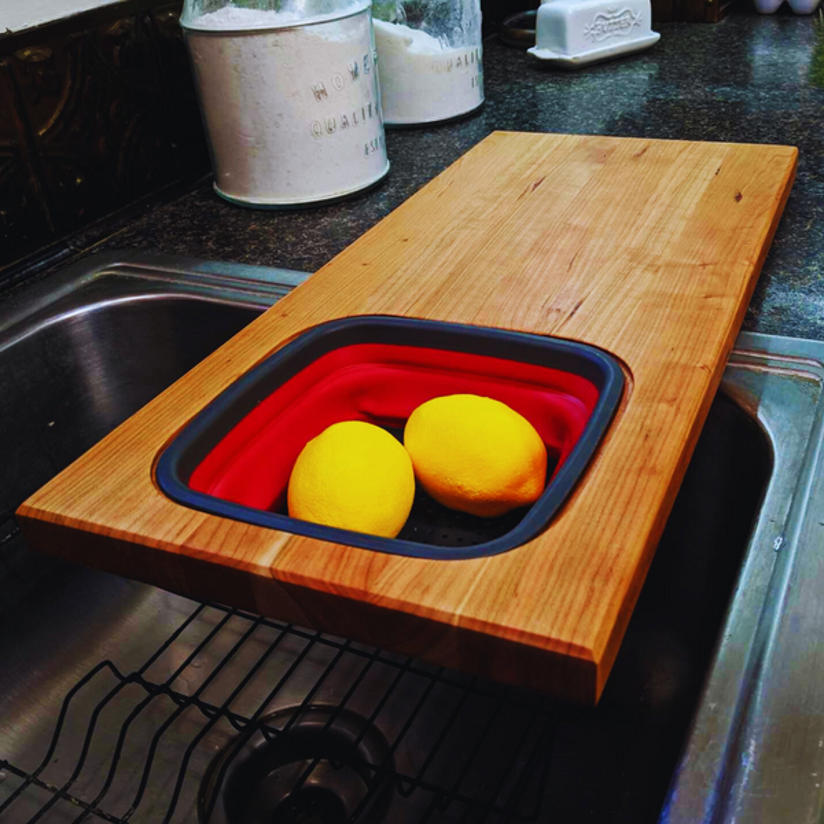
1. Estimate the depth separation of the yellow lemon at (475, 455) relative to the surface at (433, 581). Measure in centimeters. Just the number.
10.5
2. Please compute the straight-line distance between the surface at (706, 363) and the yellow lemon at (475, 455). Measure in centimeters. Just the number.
13.5
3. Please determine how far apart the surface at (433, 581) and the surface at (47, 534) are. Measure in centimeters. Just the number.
20.5
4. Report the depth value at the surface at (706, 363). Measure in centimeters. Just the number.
72.2
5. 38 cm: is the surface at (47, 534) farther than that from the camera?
Yes.
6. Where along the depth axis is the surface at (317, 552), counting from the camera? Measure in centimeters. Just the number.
62.3
